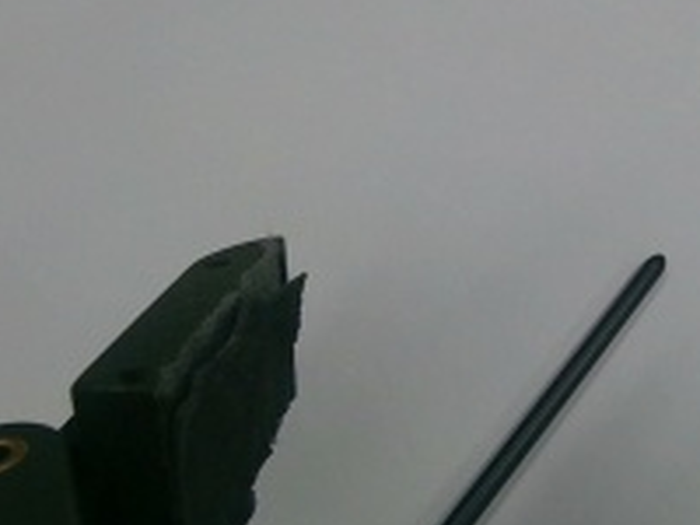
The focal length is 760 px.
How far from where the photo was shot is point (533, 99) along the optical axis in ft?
0.796

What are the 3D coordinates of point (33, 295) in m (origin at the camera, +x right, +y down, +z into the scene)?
(-0.084, 0.009, 0.224)

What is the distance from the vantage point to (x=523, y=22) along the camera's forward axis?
264mm

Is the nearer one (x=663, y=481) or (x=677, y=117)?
(x=663, y=481)

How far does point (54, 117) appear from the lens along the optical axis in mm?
262

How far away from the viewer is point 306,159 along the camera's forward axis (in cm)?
23.9

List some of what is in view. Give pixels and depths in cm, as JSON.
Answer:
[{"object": "stick", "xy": [533, 432], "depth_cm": 18.2}]

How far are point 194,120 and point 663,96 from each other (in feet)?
0.502

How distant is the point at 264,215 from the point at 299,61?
0.215 feet

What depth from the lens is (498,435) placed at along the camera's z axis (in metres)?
0.183

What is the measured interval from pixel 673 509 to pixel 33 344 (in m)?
0.166

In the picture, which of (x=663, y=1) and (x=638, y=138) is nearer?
(x=638, y=138)

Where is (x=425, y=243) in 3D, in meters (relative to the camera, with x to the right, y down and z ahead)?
(0.022, -0.006, 0.217)

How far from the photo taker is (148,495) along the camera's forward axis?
0.072 m

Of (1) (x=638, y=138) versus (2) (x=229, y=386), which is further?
(1) (x=638, y=138)

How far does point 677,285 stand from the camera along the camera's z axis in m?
0.198

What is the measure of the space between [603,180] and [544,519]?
103 millimetres

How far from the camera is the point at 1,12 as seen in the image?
296mm
